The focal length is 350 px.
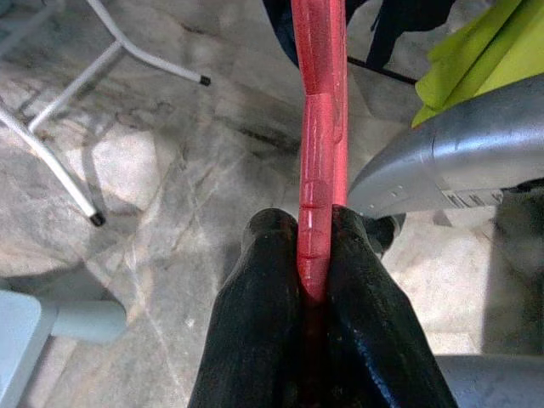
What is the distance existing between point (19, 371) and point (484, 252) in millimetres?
991

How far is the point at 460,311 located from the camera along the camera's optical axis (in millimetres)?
817

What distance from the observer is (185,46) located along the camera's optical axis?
3.436 feet

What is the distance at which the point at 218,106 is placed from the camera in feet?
3.175

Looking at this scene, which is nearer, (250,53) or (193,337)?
(193,337)

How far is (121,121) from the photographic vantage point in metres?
0.916

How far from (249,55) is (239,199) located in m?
0.488

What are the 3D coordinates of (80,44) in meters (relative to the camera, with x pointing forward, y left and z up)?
(1.002, 0.565, 0.467)

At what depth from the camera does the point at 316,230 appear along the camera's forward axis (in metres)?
0.068

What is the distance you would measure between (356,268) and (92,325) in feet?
2.197

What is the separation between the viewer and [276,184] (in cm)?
89.0

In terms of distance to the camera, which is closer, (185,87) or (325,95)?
(325,95)

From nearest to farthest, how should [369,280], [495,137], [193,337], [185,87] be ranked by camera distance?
1. [369,280]
2. [495,137]
3. [193,337]
4. [185,87]

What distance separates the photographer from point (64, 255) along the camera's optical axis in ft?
2.537

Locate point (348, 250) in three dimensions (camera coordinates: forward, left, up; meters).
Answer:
(0.068, -0.015, -0.009)

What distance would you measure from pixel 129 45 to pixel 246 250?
96.3 cm

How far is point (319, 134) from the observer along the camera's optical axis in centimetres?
7.1

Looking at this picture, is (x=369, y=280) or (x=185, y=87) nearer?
(x=369, y=280)

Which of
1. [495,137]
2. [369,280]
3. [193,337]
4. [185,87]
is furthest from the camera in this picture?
[185,87]

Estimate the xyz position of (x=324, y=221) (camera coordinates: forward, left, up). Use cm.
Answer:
(6.9, -1.0, -0.4)

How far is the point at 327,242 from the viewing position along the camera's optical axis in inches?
2.73

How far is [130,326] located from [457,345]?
2.388 ft

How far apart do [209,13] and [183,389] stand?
108.8 centimetres
